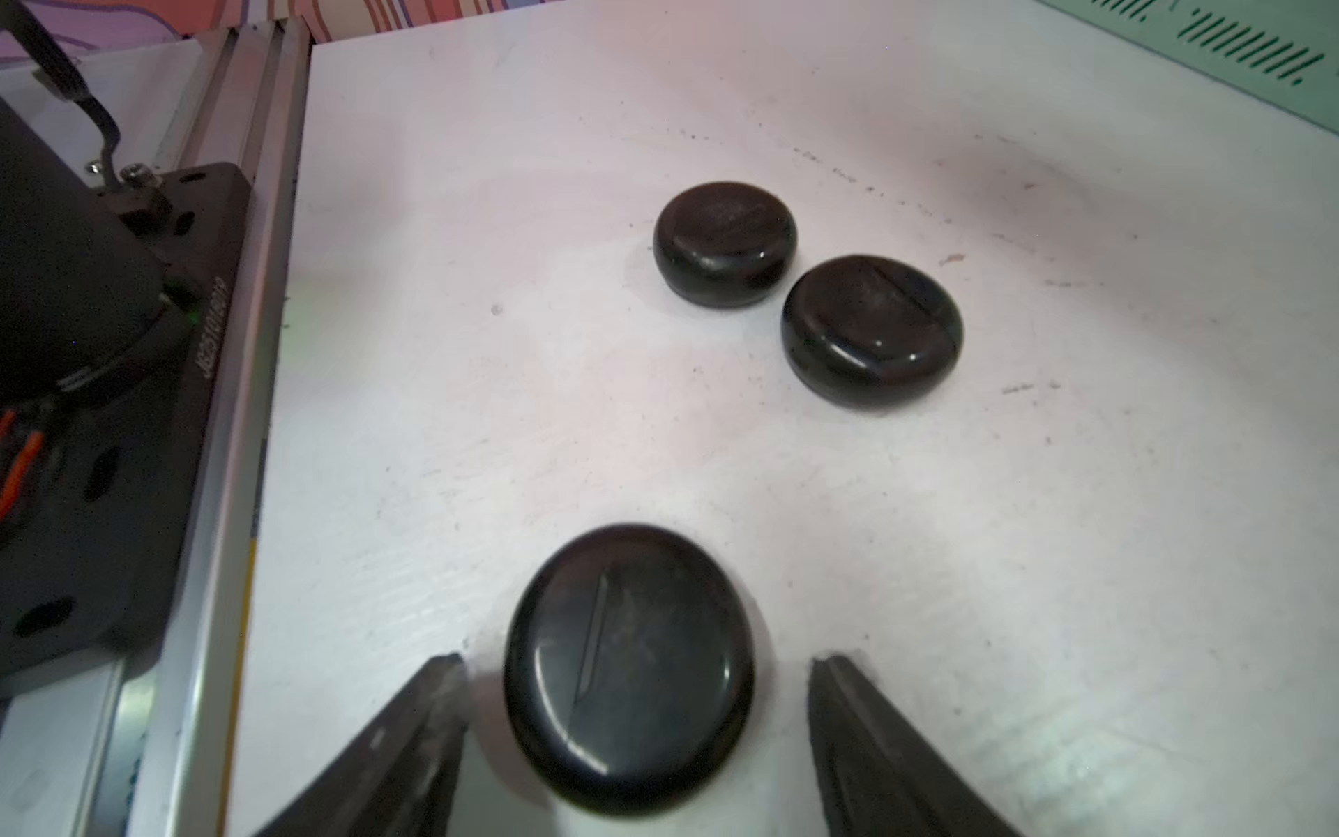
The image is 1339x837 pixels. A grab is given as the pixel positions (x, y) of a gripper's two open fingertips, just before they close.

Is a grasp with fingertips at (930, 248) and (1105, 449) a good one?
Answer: No

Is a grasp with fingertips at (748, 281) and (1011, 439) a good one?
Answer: No

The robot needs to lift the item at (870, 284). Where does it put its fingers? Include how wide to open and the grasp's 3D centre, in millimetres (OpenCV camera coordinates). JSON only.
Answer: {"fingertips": [[723, 372], [997, 329]], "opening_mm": 87, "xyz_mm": [65, -19, 141]}

